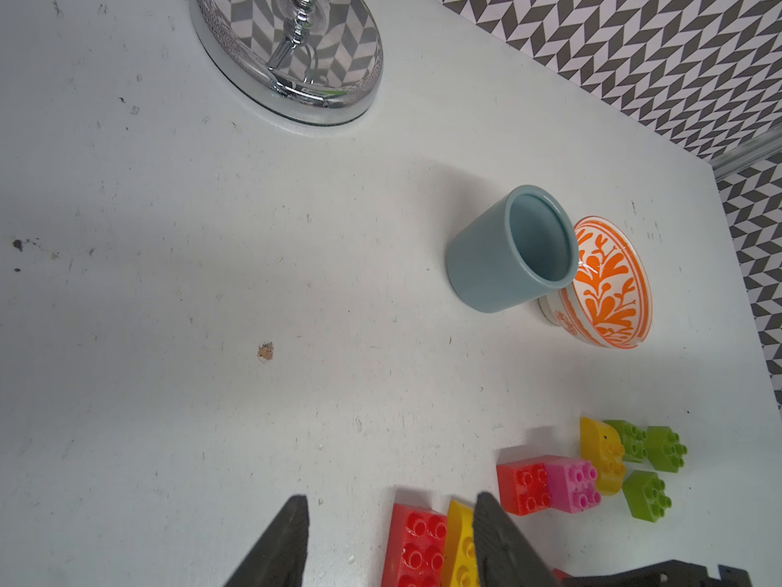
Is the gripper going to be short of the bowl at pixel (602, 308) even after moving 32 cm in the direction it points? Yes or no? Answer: No
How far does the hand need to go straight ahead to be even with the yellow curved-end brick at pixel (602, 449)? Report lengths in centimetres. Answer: 15.6 cm
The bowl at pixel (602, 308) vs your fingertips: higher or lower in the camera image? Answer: Higher
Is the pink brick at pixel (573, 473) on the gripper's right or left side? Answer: Right
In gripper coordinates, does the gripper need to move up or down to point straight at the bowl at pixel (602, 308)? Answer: Down
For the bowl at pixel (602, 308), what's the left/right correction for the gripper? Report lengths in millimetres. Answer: Right by 231 mm
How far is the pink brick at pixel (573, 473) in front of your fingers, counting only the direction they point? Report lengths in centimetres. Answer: 11.0 cm
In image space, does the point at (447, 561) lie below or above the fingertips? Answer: Below
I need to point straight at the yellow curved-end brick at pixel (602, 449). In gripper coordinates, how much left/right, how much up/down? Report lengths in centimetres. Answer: Right by 20.7 cm; down by 15.0 cm
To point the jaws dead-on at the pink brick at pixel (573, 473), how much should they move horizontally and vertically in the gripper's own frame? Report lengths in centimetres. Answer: Right by 14.9 cm; down by 12.4 cm
